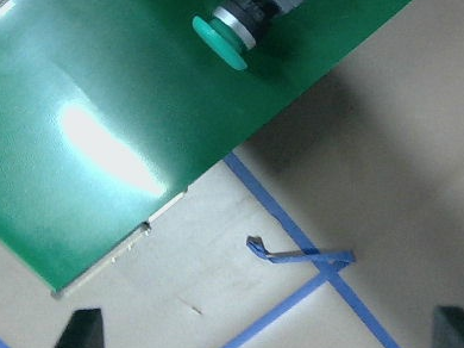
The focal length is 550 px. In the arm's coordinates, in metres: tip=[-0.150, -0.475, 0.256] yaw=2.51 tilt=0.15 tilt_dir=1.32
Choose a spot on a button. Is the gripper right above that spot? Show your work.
Button: pixel (267, 7)
Where the gripper would land: (231, 139)
Error right in the picture ≈ 0.020 m
Error up in the picture ≈ 0.079 m
Picture right, in the arm's axes = (cos(yaw), sin(yaw)) = (cos(2.51), sin(2.51)) = (-0.807, 0.590)
Picture up, in the arm's axes = (-sin(yaw), cos(yaw)) = (-0.590, -0.807)
Move = error right × picture right + error up × picture up = 0.020 × (-0.807, 0.590) + 0.079 × (-0.590, -0.807) = (-0.063, -0.052) m
New position = tip + move = (-0.150, -0.475) + (-0.063, -0.052) = (-0.213, -0.527) m
Distance to move = √((-0.063)² + (-0.052)²) = 0.082 m
Lined up (within 0.02 m)? 0.082 ≥ 0.02, so no
